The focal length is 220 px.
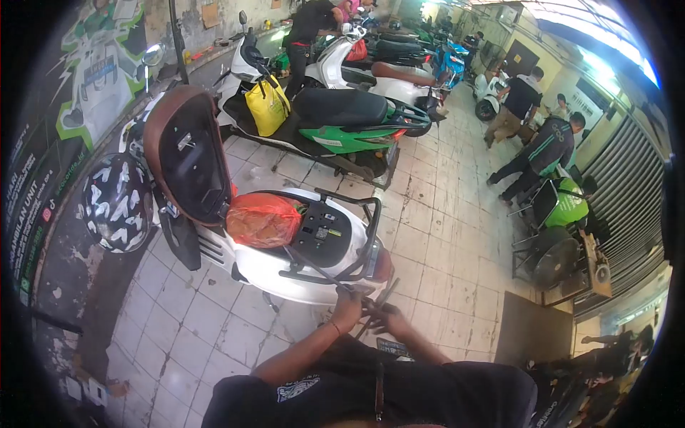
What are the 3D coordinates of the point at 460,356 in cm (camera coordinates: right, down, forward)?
(94.8, 117.8, 131.4)

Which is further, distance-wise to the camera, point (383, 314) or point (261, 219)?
point (261, 219)

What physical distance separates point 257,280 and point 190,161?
1.881ft

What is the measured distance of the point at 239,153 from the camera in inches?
78.37

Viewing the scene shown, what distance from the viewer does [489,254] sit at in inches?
73.19

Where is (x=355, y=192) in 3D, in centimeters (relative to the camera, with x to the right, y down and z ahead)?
(10.2, -16.4, 189.9)

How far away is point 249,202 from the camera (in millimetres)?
836

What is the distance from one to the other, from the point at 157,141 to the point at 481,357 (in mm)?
2370

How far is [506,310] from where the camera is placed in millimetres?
1459

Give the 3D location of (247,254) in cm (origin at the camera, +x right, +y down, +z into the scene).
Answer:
(-39.9, 18.0, 84.8)

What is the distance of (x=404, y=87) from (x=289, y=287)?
2232mm

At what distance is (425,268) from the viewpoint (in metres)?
1.66

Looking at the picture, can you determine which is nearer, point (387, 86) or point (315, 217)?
point (315, 217)

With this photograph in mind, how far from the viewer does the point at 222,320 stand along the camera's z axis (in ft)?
3.88

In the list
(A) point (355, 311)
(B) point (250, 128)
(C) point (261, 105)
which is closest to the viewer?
(A) point (355, 311)

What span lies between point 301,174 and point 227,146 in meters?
0.90

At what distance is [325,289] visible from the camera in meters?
0.84

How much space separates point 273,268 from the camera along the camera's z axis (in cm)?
83.4

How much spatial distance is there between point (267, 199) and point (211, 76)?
2376 millimetres

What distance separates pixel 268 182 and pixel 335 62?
144.1 cm

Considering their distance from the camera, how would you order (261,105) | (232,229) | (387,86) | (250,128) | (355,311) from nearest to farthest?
(355,311) < (232,229) < (261,105) < (250,128) < (387,86)

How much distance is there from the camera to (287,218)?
2.714 ft
